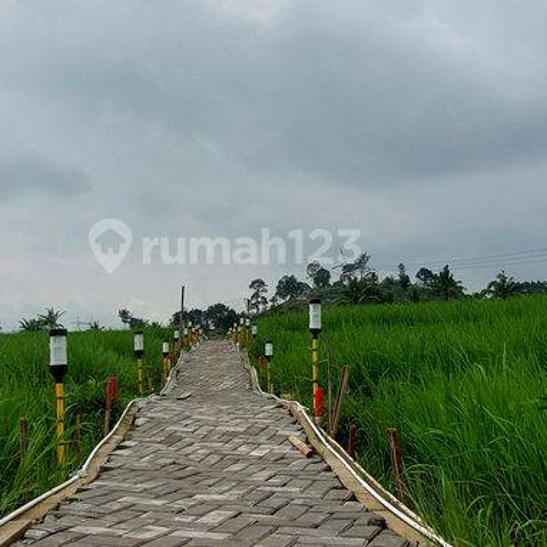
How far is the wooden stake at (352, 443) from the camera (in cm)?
678.3
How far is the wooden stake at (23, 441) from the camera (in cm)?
557.2
